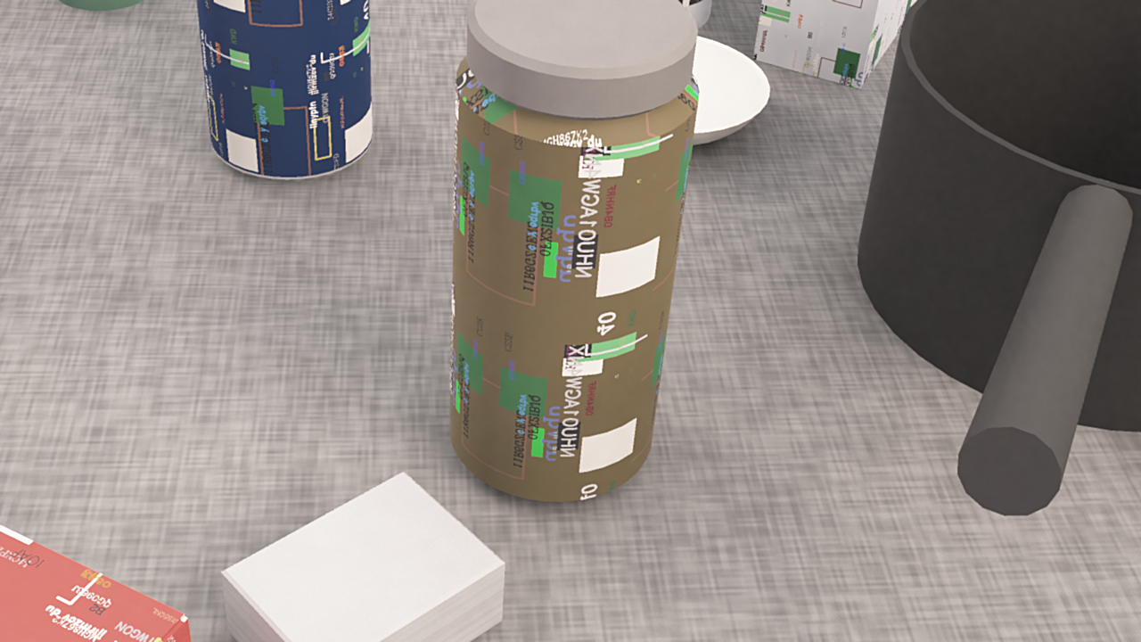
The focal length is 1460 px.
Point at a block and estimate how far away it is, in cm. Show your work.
Position in the image: (369, 576)
Edges: (249, 556), (497, 556)
Span in the image = 497 - 249 = 248 px
Physical span ≈ 6.8 cm
Depth = focal length · physical span / span in the image = 1460 · 6.8 / 248 = 40.0 cm
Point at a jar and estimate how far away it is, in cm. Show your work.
Position in the image: (566, 236)
Edges: (452, 248), (677, 252)
Span in the image = √((677 - 452)² + (252 - 248)²) = 225 px
Physical span ≈ 6.4 cm
Depth = focal length · physical span / span in the image = 1460 · 6.4 / 225 = 41.5 cm
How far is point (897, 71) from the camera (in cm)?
51.4
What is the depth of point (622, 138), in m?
0.37
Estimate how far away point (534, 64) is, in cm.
36.2
